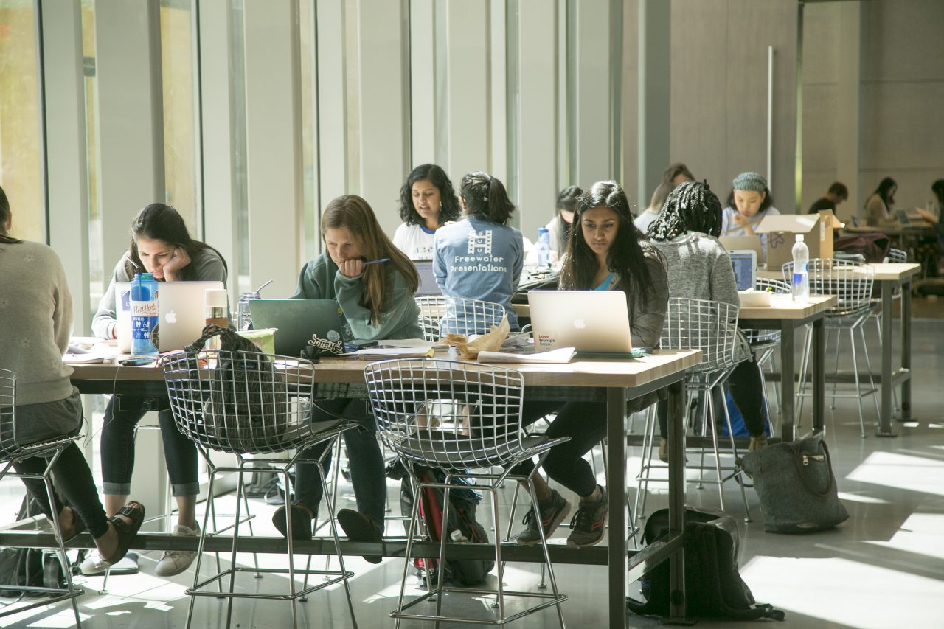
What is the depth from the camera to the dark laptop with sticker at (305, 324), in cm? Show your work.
Edges: (251, 327), (346, 328)
Actual span across the line of sight: about 31.4 cm
Span in pixels = sqrt((346 - 251)^2 + (328 - 327)^2) = 95 px
Focal length: about 2150 px
Depth = focal length * actual span / span in pixels = 2150 * 31.4 / 95 = 710.6 cm
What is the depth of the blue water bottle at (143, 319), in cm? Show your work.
Edges: (143, 272), (144, 356)
Actual span across the line of sight: about 28.3 cm
Span in pixels = sqrt((144 - 143)^2 + (356 - 272)^2) = 84 px
Depth = focal length * actual span / span in pixels = 2150 * 28.3 / 84 = 724.3 cm
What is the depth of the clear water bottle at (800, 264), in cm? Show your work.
Edges: (800, 234), (800, 302)
Actual span across the line of sight: about 34.0 cm
Span in pixels = 302 - 234 = 68 px
Depth = focal length * actual span / span in pixels = 2150 * 34.0 / 68 = 1075.0 cm
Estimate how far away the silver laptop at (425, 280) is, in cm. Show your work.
Edges: (427, 259), (427, 296)
Actual span across the line of sight: about 19.2 cm
Span in pixels = 296 - 259 = 37 px
Depth = focal length * actual span / span in pixels = 2150 * 19.2 / 37 = 1115.7 cm
